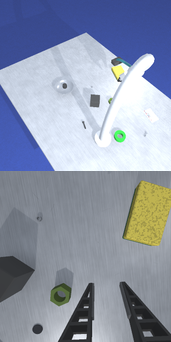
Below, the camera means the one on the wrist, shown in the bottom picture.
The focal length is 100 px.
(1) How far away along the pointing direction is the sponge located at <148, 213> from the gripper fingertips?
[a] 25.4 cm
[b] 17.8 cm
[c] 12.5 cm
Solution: [c] 12.5 cm
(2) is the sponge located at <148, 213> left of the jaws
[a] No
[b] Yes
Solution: [a] No
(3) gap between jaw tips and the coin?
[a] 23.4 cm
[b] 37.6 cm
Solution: [a] 23.4 cm
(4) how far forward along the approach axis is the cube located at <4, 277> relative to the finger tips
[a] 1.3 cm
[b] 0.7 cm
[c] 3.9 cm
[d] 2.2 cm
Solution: [c] 3.9 cm
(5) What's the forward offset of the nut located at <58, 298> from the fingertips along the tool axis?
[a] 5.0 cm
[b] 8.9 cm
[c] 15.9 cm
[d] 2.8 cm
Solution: [a] 5.0 cm
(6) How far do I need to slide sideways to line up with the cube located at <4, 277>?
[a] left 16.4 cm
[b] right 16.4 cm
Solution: [a] left 16.4 cm
